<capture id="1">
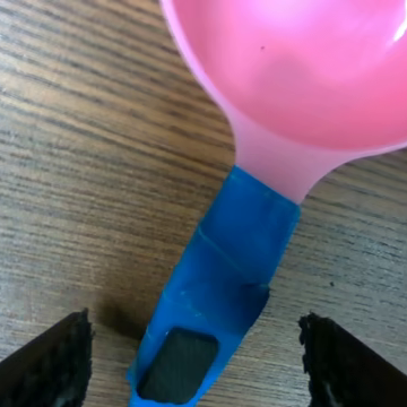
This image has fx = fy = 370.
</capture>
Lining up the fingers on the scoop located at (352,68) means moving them 1.5 inches right and 2.4 inches up.
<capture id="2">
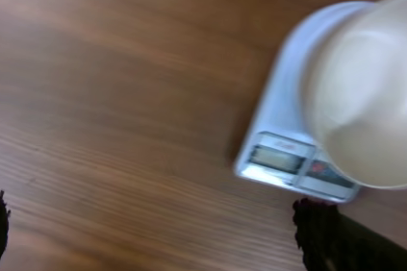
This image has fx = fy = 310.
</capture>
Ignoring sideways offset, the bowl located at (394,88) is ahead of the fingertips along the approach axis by 9.1 inches.
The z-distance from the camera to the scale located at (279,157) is 14.0 inches.
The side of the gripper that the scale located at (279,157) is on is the right.
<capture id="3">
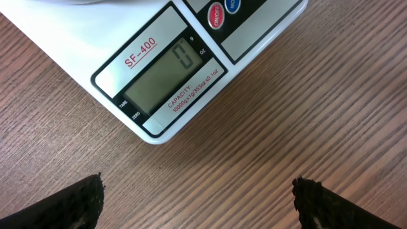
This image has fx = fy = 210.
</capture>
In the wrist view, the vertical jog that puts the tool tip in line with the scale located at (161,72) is 1.5 inches up.
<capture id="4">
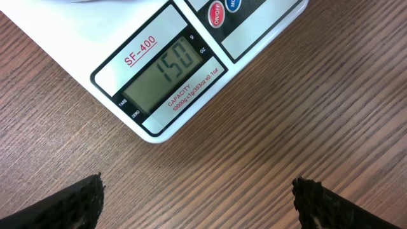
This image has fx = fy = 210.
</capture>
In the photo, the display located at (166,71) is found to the left of the gripper.
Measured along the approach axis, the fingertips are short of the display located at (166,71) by 2.3 inches.
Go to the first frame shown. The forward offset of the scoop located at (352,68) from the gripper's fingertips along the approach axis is 1.2 inches.
